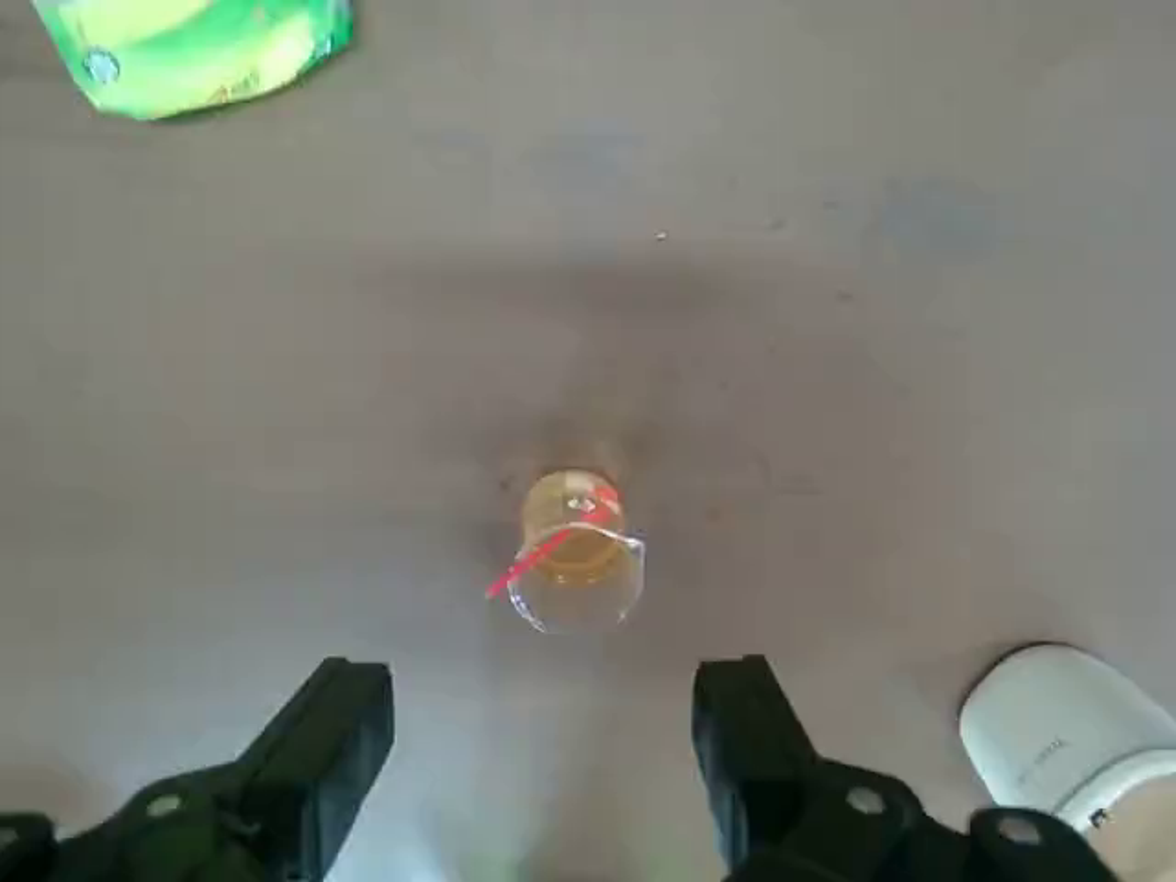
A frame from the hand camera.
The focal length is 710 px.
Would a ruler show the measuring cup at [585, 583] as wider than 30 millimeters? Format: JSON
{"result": true}
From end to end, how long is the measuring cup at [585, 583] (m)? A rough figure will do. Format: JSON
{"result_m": 0.10}
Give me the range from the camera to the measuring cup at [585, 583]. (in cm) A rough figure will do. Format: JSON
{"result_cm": 47}
